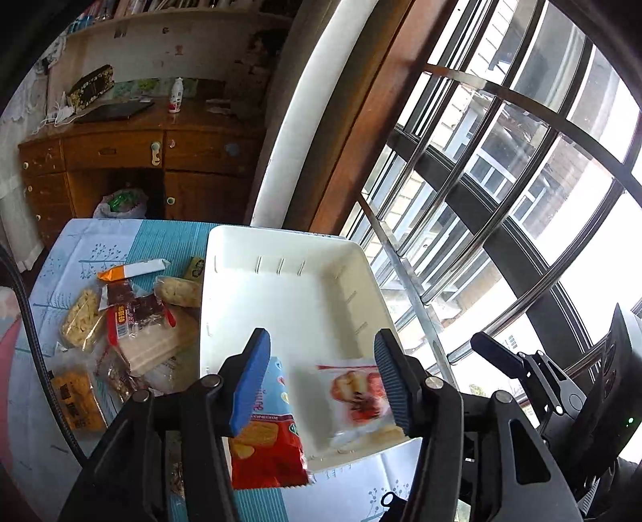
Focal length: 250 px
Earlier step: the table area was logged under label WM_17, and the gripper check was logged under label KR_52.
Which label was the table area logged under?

The table area was logged under label WM_17.

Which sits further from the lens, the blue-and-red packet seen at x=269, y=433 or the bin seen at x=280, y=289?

bin

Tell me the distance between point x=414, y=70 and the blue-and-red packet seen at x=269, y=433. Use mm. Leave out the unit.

688

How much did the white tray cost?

Can't tell from the photo.

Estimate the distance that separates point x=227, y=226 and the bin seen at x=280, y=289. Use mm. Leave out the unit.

134

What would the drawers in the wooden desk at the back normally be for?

They are normally used for storing small belongings such as papers and stationery.

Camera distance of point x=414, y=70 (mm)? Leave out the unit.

388

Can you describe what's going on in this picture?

Two black gripper fingers with blue tips hover over a white tray holding a couple of packets, on a table with more packaged food beside a barred window.

